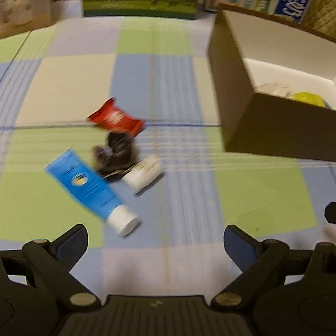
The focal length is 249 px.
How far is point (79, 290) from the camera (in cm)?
6.5
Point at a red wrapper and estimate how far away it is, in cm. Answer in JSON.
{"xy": [114, 118], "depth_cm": 33.0}
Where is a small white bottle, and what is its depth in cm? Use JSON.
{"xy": [144, 173], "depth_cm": 29.0}
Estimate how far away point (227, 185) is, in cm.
32.1
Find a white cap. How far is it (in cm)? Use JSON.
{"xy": [122, 220], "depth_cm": 25.6}
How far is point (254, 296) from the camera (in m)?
0.063
